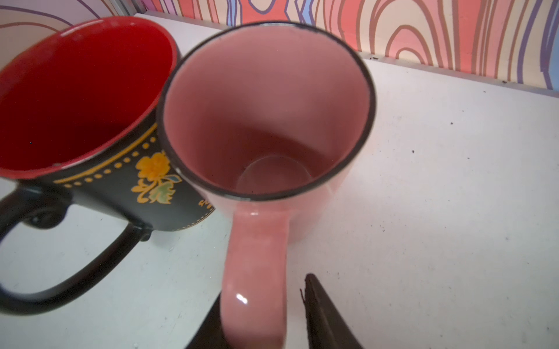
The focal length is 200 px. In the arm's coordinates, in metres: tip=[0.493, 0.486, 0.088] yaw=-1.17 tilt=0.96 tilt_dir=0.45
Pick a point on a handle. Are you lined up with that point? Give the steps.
Handle: pixel (43, 213)
Where the gripper would land if lowered vertically: (271, 285)
Gap right in the image ~ -0.106 m
Gap up in the image ~ 0.026 m
Image right, in the arm's axes = (cos(yaw), sin(yaw)) = (cos(-1.17), sin(-1.17)) = (0.390, -0.921)
Image up, in the arm's axes = (-sin(yaw), cos(yaw)) = (0.921, 0.390)
Move = gap right * image right + gap up * image up = -0.106 * (0.390, -0.921) + 0.026 * (0.921, 0.390) = (-0.017, 0.108) m
Target = tip + move = (0.493, 0.486) + (-0.017, 0.108) = (0.476, 0.594) m
Distance to move = sqrt((-0.017)**2 + 0.108**2) = 0.109 m
Lined up (within 0.02 m)? 0.109 >= 0.02, so no
